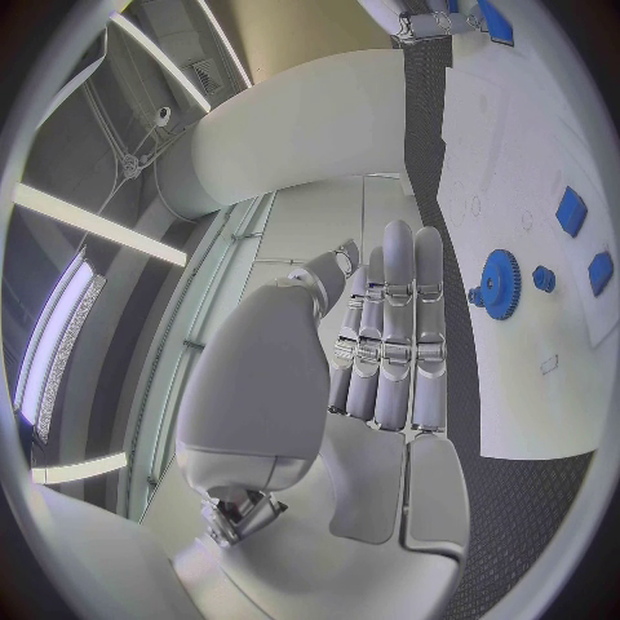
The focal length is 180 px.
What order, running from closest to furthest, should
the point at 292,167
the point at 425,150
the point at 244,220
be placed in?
the point at 425,150
the point at 292,167
the point at 244,220

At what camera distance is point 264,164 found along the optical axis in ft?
3.995

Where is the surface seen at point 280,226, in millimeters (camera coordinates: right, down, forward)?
(-290, -634, 1538)

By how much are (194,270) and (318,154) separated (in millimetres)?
1376

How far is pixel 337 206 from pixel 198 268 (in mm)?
1413

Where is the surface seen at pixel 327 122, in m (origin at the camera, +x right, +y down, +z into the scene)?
(0.098, -0.998, 0.895)

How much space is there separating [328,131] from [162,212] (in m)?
1.745

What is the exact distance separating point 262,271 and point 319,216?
2.066 feet

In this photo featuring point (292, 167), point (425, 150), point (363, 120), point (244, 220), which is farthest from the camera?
point (244, 220)

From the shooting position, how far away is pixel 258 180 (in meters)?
1.350

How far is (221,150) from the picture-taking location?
3.563ft

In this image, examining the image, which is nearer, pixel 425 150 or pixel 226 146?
pixel 425 150

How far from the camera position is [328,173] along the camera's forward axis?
1.234 m

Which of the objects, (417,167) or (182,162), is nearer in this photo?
(417,167)

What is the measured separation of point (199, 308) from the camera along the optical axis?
1510 millimetres

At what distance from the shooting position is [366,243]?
1223 mm

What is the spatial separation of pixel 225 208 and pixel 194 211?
36.3 centimetres

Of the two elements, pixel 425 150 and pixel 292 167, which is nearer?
pixel 425 150

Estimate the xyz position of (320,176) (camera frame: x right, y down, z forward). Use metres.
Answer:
(0.069, -0.880, 1.261)

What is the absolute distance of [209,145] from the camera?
1036mm

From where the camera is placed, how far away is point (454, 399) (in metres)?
0.245

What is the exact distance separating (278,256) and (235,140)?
837 mm

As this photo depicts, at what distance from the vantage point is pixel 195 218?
5.572 ft
